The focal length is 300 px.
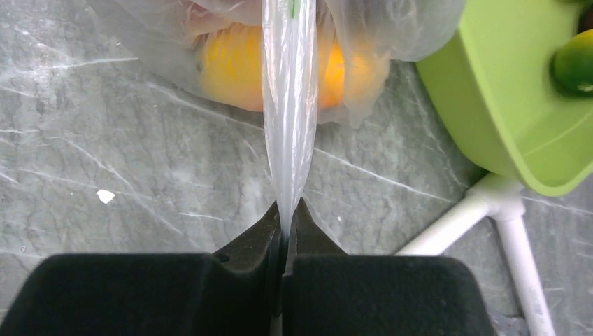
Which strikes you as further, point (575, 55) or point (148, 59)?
point (575, 55)

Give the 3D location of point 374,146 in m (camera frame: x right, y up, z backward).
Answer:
(0.067, 0.018, -0.281)

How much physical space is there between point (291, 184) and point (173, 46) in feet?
0.41

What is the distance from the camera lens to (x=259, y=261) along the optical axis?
0.07 meters

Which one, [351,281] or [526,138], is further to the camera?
[526,138]

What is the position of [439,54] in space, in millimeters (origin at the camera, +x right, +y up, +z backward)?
(109, 89, -238)

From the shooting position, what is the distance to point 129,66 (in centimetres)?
20.2

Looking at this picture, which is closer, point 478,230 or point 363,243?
point 363,243

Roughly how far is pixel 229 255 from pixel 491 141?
24.6 centimetres

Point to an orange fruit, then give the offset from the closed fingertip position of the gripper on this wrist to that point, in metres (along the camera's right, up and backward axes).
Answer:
(231, 66), offset (-0.033, 0.073, -0.017)

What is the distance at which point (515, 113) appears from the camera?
34.7 centimetres

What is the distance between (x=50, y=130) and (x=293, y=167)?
0.18 meters

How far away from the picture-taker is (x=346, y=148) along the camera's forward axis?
27.0 centimetres

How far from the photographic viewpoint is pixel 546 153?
31.2 cm

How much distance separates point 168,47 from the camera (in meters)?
0.18

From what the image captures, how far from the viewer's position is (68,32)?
0.618 ft

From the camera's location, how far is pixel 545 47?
35.8cm

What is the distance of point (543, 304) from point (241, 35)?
43.6cm
